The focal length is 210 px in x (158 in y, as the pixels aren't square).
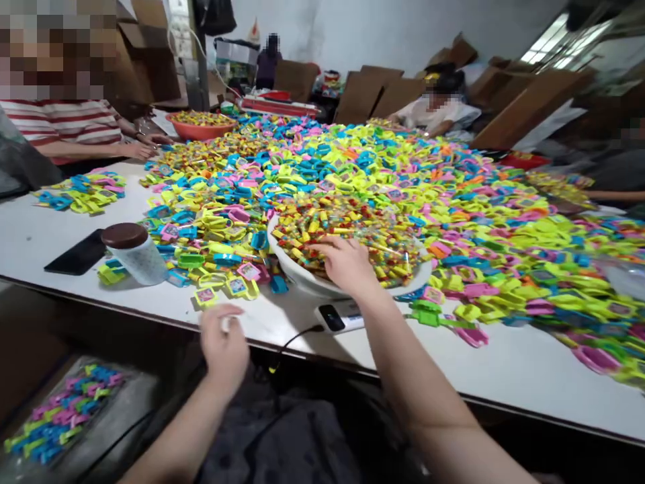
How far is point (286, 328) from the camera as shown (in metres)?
0.41

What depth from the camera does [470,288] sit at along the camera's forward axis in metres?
0.63

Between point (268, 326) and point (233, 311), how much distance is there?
0.564ft

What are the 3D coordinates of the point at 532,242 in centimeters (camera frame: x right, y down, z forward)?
(62.0, -0.1, 82.6)

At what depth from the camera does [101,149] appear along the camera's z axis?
2.127 ft

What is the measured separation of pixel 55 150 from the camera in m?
0.55

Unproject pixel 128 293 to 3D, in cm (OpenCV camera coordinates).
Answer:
(-39.8, 14.5, 35.1)

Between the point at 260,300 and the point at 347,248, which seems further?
the point at 260,300

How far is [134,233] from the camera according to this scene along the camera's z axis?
10.45 inches

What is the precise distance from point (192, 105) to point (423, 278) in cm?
164.2

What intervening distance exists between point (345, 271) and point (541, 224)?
3.122 ft

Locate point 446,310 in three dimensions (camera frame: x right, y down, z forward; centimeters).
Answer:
(28.0, 21.8, 59.3)

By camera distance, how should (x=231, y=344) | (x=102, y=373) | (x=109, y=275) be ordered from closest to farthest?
(x=231, y=344) → (x=109, y=275) → (x=102, y=373)

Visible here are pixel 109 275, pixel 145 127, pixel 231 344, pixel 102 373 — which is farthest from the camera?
pixel 145 127

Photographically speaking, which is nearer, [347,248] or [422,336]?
[347,248]

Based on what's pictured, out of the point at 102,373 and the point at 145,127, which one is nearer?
the point at 102,373

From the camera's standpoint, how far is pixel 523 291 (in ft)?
2.06

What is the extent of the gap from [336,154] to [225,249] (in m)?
0.56

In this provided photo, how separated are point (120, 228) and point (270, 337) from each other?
14.18 inches

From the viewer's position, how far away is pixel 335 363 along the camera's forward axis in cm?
40.9

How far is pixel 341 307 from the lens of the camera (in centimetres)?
45.9

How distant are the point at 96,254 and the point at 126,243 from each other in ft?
0.76

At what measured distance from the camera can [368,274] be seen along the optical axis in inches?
13.24
